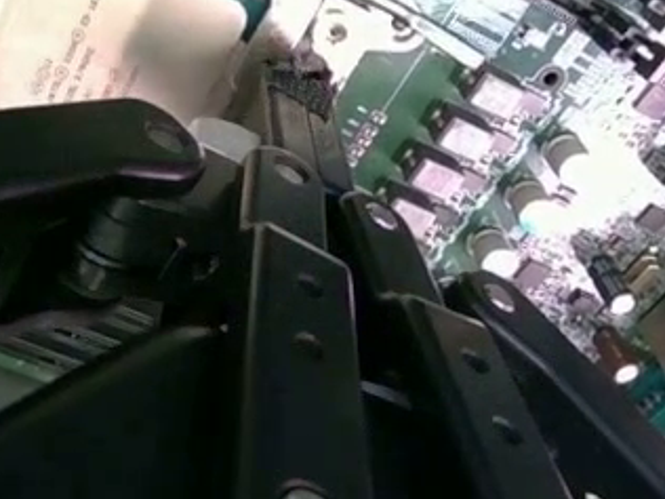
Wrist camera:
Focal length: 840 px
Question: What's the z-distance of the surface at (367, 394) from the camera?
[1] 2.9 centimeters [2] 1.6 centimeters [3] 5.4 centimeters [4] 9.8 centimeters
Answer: 4

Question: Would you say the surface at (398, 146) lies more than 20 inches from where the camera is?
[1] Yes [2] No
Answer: 2

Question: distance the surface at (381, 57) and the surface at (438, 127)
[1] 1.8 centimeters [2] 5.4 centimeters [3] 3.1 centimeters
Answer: 1

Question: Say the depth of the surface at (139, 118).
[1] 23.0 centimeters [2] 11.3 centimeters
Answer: 2

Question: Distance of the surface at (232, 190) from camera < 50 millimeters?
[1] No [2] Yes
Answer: 1

